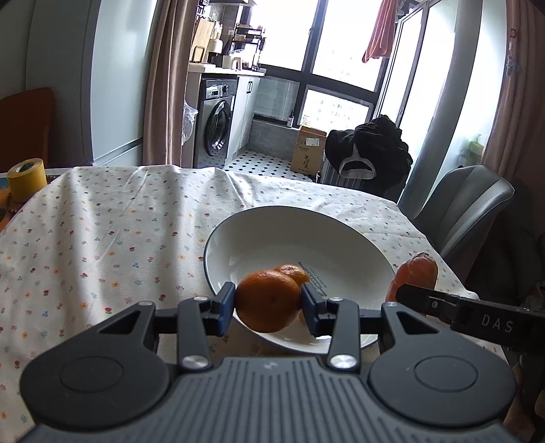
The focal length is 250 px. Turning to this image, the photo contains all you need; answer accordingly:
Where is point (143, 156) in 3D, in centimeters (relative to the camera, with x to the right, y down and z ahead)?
(-59.0, -33.4, 106.0)

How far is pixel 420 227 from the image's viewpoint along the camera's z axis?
1.133 m

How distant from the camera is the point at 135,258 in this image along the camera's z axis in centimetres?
25.1

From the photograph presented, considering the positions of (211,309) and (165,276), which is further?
(165,276)

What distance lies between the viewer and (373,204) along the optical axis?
1.634 feet

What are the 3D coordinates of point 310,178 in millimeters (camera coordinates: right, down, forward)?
(413, -479, 2446)

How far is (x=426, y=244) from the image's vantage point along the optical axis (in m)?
0.409

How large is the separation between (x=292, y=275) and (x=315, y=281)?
60 millimetres

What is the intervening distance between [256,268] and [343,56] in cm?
272.1

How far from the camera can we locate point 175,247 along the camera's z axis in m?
0.271

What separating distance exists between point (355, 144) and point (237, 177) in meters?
0.876

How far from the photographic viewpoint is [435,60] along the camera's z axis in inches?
43.93

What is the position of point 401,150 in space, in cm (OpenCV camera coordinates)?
(64.2, -36.7, 106.2)

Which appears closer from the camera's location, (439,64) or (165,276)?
(165,276)

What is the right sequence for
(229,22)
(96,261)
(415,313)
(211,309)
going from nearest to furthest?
(415,313) < (211,309) < (96,261) < (229,22)

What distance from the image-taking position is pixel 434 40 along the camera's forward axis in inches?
43.09

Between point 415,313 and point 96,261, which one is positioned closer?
point 415,313

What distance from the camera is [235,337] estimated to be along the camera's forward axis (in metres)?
0.206

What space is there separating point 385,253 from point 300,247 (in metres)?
0.147

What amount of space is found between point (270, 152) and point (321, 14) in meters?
1.715

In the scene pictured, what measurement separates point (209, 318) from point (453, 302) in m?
0.123

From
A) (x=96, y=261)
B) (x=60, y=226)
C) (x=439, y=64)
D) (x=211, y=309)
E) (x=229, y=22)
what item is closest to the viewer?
(x=211, y=309)

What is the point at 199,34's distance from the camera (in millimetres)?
1189
